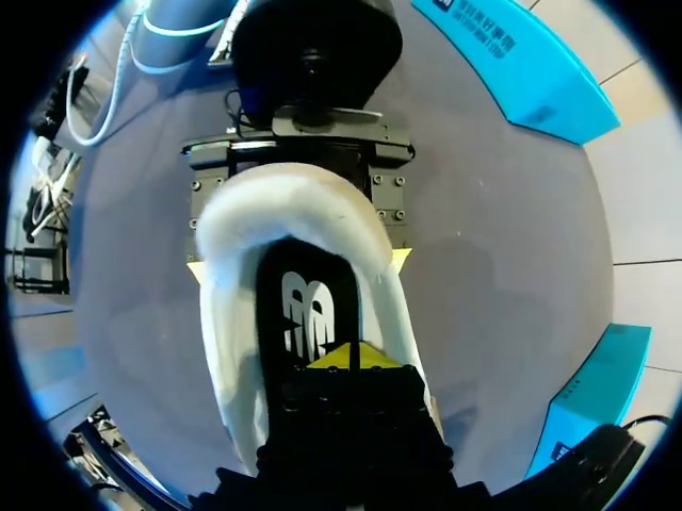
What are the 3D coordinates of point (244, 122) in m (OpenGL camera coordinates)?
(-0.066, 0.082, -0.102)

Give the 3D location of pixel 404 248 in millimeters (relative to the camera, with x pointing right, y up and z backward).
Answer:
(26, 7, -120)

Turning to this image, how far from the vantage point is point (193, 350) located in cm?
13.8

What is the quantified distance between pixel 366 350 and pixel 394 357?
1.4 cm

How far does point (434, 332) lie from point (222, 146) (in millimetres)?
193

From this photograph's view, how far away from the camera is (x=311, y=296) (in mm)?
117

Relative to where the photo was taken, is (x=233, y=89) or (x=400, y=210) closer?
(x=400, y=210)

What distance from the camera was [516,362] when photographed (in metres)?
0.181

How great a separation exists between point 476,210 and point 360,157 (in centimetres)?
12.3

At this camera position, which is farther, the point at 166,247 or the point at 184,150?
the point at 166,247

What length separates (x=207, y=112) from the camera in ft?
0.484

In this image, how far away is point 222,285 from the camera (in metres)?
0.065

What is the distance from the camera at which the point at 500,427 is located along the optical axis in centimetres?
17.6

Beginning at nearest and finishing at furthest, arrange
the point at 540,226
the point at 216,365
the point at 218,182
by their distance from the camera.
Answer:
the point at 216,365 < the point at 218,182 < the point at 540,226

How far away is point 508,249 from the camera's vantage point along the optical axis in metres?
0.183

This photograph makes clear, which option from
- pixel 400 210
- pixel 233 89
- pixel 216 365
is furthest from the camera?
pixel 233 89

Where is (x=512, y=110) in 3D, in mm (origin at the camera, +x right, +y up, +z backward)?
(198, 193, -183)

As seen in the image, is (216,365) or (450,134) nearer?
(216,365)

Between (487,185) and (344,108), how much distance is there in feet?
0.519

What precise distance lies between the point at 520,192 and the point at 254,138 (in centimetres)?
25.5

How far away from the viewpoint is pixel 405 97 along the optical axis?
17.7 centimetres

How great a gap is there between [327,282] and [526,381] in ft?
0.878

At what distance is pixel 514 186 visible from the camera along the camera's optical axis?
0.190 meters
